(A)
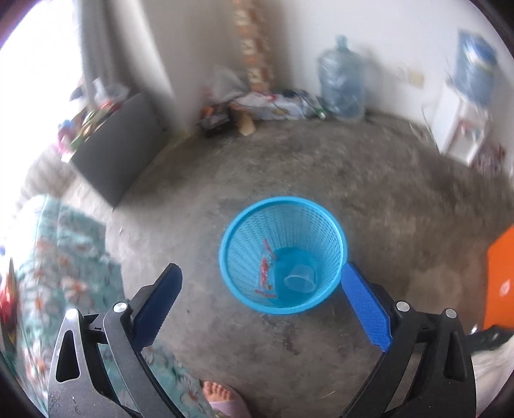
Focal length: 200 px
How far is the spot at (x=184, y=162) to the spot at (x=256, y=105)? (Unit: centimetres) 52.4
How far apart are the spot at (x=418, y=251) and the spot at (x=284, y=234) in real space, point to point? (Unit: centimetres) 52.7
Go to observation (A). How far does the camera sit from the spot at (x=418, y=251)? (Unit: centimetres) 56.7
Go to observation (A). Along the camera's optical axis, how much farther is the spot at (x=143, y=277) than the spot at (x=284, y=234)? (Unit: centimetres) 9.6
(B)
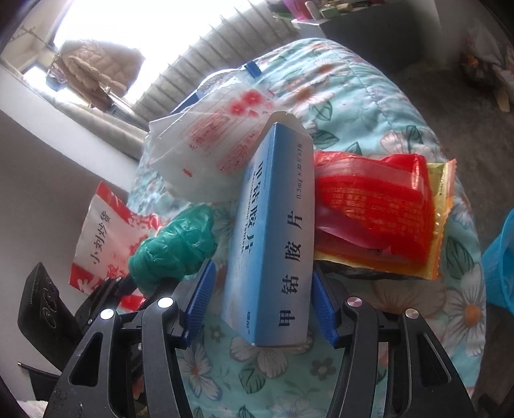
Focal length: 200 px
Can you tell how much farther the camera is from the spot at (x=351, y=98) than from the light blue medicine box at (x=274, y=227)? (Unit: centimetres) 9.7
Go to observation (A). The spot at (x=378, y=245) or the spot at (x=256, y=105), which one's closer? spot at (x=378, y=245)
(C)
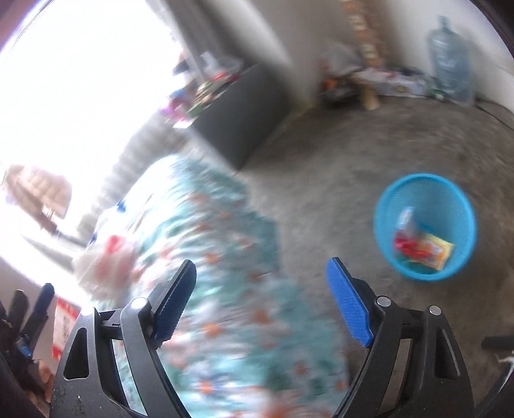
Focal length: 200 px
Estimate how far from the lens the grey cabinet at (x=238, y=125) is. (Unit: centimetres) 102.9
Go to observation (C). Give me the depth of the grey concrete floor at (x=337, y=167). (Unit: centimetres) 80.0
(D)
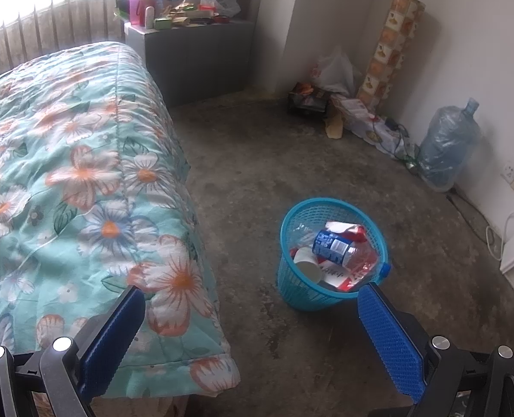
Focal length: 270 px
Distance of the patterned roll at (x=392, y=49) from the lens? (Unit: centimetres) 101.2
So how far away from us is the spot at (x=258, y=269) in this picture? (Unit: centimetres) 72.0
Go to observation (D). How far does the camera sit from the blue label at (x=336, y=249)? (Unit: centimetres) 54.0
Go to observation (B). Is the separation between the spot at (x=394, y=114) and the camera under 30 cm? yes
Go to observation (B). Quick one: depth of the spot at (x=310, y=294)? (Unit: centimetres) 9.9
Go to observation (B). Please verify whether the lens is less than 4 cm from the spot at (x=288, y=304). no
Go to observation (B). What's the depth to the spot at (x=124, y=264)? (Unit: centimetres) 29.3
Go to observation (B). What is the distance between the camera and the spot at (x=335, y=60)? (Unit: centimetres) 25.3
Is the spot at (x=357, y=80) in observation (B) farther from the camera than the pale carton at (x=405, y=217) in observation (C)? no
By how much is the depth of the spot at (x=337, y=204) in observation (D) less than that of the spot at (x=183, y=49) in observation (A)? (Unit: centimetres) 16.1
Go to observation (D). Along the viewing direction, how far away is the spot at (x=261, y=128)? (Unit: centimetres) 114.2
